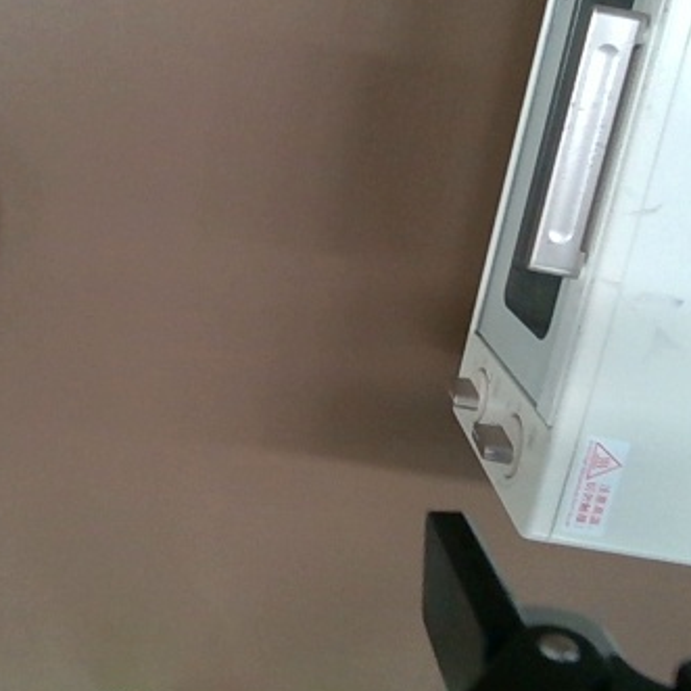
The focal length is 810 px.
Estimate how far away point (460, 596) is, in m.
0.111
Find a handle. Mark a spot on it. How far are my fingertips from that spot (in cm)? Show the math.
Where the fingertips would meet: at (203, 511), depth ≈ 15.5 cm
Handle: at (612, 30), depth ≈ 38.7 cm
Forward = object depth - fingertip depth = 38.7 - 15.5 = 23.2 cm
Right of the fingertips ≈ 18.3 cm
Down from the fingertips ≈ -15.3 cm
Straight-line distance = √(forward² + right² + down²) = √(23.2² + 18.3² + (-15.3)²) = 33.3 cm
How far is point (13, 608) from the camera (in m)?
0.664
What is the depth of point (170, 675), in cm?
67.7
